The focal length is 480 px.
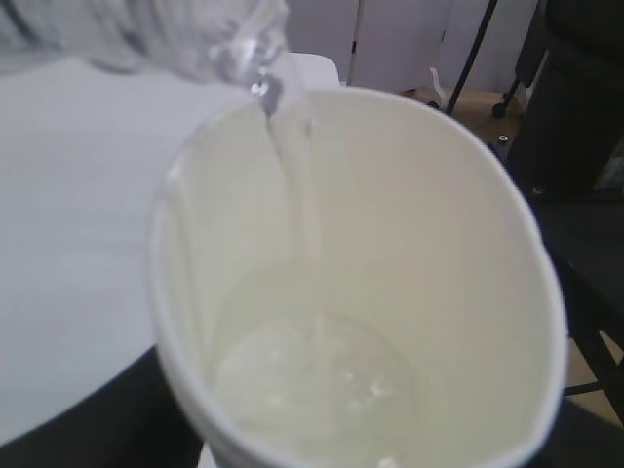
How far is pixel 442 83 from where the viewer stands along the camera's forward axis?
2.114 m

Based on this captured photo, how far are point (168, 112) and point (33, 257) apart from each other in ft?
0.657

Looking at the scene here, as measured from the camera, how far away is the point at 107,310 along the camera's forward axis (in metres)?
0.287

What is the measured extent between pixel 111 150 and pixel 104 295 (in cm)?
15.9

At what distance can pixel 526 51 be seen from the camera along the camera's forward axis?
1.742 meters

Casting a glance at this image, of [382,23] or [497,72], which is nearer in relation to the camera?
[382,23]

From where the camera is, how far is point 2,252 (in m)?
0.312

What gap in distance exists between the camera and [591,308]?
12.26 inches

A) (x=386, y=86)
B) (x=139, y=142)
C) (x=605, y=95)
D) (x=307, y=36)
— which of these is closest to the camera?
(x=605, y=95)

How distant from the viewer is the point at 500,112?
216.1 cm

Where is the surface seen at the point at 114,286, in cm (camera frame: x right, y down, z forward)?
(-12.3, 4.2, 30.1)

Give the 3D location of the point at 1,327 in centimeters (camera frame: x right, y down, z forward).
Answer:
(-17.5, 6.1, 27.2)

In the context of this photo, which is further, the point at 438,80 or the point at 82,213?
the point at 438,80

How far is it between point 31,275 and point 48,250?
0.073ft

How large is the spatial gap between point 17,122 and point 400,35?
5.514 ft

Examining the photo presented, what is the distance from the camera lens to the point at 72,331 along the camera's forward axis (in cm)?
27.5

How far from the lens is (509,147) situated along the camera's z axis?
40.4 cm

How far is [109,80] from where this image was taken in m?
0.496

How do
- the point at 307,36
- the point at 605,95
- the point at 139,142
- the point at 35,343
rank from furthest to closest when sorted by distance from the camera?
1. the point at 307,36
2. the point at 139,142
3. the point at 605,95
4. the point at 35,343

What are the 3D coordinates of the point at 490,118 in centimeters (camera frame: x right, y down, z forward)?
(79.1, -44.2, 213.5)

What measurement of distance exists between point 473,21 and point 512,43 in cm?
22.2

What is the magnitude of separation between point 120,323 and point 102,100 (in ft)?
0.877

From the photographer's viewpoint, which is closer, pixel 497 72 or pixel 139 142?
pixel 139 142
